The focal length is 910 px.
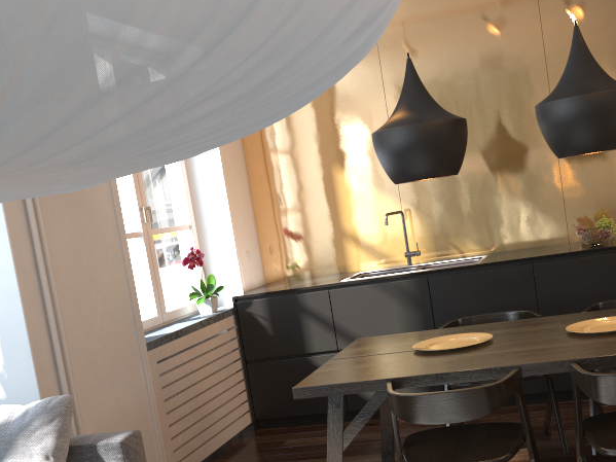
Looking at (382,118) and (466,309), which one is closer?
(466,309)

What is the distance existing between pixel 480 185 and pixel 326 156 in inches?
42.5

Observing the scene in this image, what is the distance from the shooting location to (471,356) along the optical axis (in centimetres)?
361

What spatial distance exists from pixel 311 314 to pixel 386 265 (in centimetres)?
81

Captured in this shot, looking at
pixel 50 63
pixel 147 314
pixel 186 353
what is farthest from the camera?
pixel 147 314

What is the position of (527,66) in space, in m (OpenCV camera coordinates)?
(1.41, -1.06, 5.89)

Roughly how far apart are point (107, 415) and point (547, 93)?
11.3 ft

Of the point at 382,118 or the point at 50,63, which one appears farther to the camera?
the point at 382,118

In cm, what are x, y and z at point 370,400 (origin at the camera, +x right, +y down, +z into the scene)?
(25, 67, 355)

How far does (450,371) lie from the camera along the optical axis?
338 cm

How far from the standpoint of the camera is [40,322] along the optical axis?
12.8ft

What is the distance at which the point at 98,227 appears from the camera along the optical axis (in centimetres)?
446

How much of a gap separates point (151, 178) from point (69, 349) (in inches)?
2014

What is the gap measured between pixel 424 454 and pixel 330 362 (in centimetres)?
79

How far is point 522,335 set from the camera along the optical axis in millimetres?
3890

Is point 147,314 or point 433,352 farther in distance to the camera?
point 147,314

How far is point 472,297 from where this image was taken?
5388mm

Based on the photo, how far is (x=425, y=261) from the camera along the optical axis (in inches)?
243

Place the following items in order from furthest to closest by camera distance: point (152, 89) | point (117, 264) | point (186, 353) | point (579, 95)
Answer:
point (186, 353) > point (117, 264) > point (579, 95) > point (152, 89)

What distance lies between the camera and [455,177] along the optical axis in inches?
239

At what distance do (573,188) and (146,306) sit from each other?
20.7 meters

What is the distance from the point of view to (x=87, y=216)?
173 inches

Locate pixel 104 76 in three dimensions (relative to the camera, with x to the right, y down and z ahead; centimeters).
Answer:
(-17, -13, 78)
